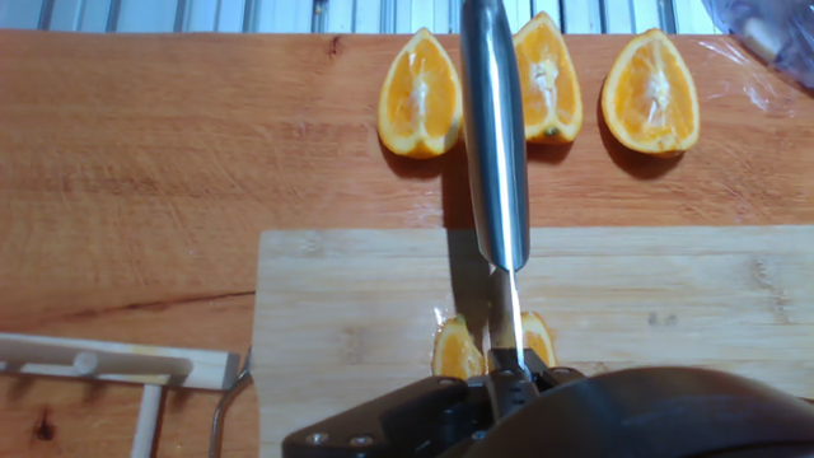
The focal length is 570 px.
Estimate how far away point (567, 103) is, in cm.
33.1
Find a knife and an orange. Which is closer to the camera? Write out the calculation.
Knife: at (492, 101), depth ~ 20.3 cm
Orange: at (649, 90), depth ~ 32.7 cm
Compare the depths: 20.3 < 32.7
Answer: knife
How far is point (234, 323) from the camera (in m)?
0.325
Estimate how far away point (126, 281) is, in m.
0.332
